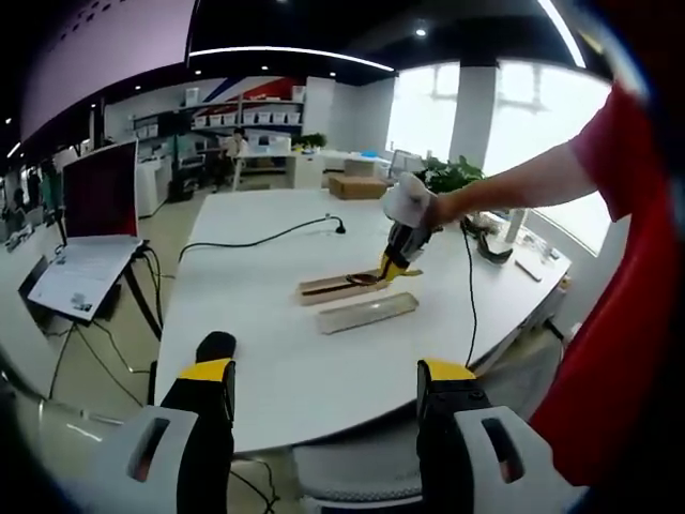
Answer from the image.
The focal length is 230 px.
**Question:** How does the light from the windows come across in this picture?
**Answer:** The windows are so bright that they look washed out to white.

**Question:** What's the depth to the spot at (367,312)? Give it in cm.
**Answer:** 48.3 centimetres

**Question:** From where the camera is, is the spot at pixel (371,121) the more distant one compared to the spot at pixel (255,205)?
**Answer:** yes

**Question:** Given the spot at pixel (200,289) and the spot at pixel (231,194), return the one farther from the camera.
**Answer:** the spot at pixel (231,194)

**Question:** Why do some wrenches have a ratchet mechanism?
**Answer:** A ratchet lets you keep turning a fastener in one direction without lifting the wrench off and repositioning it each time.

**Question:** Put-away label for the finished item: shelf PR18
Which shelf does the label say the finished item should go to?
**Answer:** Shelf PR18

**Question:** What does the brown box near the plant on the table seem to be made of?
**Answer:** It seems to be made of cardboard.

**Question:** How far off is the spot at (369,278) from whoever took this picture? Give it in cm.
**Answer:** 54.7 centimetres

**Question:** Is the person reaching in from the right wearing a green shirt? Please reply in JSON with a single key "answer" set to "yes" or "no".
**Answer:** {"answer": "no"}

